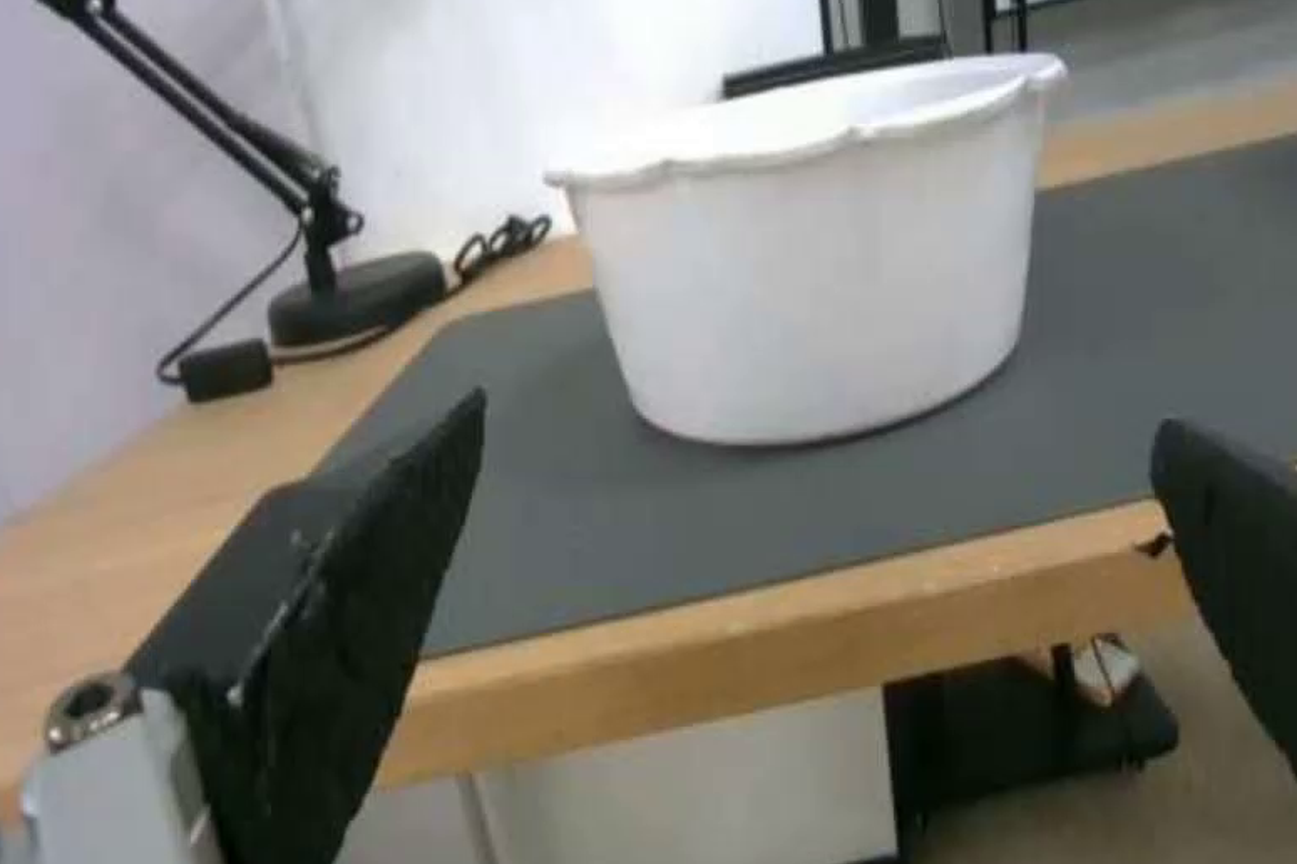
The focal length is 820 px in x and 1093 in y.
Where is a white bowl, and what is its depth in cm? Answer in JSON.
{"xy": [812, 250], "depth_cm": 29.6}
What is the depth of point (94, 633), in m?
0.323
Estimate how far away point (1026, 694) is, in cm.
128.9
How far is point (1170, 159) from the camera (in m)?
0.626
